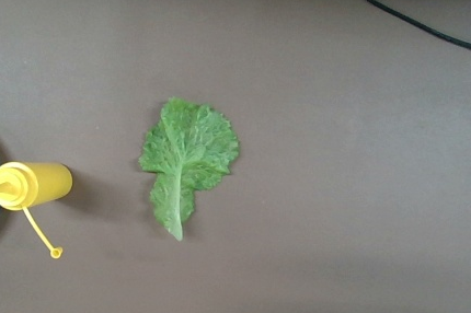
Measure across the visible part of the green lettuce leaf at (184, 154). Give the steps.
True size ≈ 14.0 cm
Endpoints: (151, 201), (216, 112)
Size in pixels = √((216 − 151)² + (201 − 112)²) = 110 px
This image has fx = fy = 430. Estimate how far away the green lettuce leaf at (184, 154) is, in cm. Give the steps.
Distance = focal length × true size / size in pixels = 430 × 14.0 / 110 = 54.7 cm
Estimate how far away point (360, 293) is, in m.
0.561
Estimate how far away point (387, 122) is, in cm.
53.8
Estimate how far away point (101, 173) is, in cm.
55.4
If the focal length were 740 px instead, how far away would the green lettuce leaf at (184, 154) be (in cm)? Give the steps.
Distance = focal length × true size / size in pixels = 740 × 14.0 / 110 = 94.2 cm
